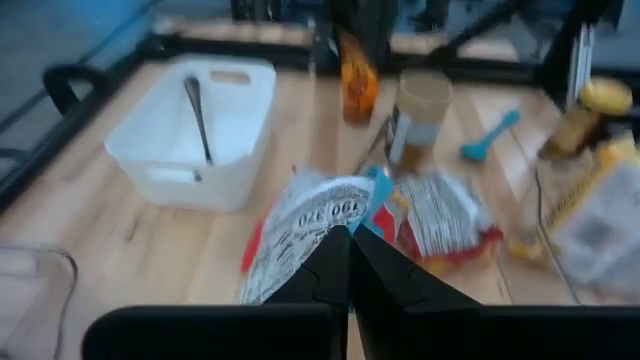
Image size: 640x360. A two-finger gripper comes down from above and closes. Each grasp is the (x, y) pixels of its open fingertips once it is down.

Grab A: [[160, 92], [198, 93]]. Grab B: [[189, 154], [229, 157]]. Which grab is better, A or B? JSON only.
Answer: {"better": "B", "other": "off_balance"}

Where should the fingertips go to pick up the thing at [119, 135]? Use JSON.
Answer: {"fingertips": [[194, 147], [220, 150]]}

